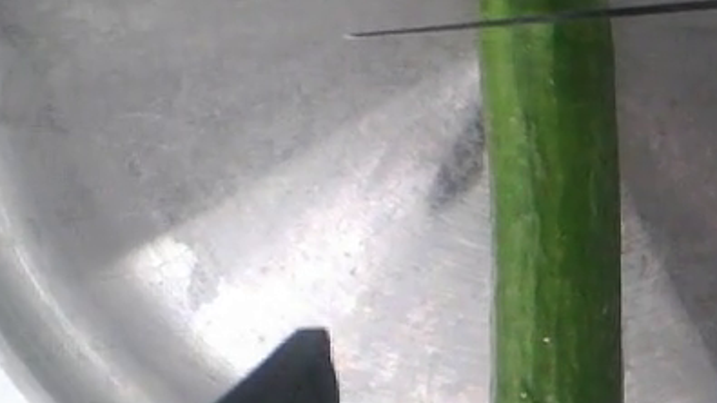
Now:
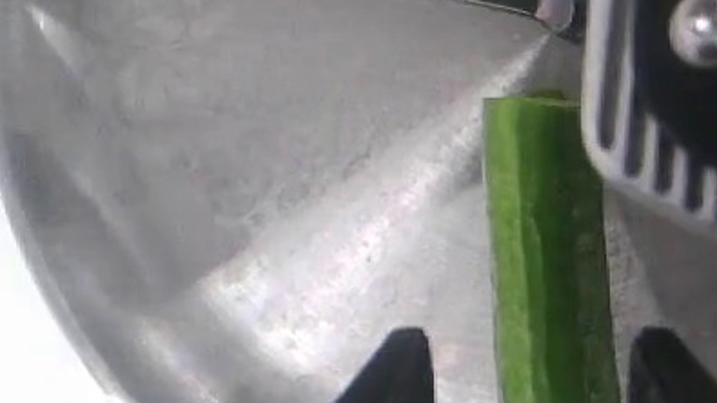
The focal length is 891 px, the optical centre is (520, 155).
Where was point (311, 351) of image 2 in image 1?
hidden
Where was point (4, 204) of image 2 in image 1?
out of view
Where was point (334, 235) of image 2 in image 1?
[311, 246]
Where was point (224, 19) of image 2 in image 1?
[166, 3]
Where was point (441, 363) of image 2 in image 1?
[439, 380]
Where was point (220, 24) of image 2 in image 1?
[162, 10]
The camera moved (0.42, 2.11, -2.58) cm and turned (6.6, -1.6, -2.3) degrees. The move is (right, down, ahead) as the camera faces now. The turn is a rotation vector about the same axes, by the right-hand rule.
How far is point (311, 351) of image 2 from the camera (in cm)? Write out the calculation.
Same point in image 1: hidden, so can't triangulate
Estimated depth ≈ 21.8 cm
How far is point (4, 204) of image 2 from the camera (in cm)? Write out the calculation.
Same point in image 1: out of view, so can't triangulate
Estimated depth ≈ 22.5 cm
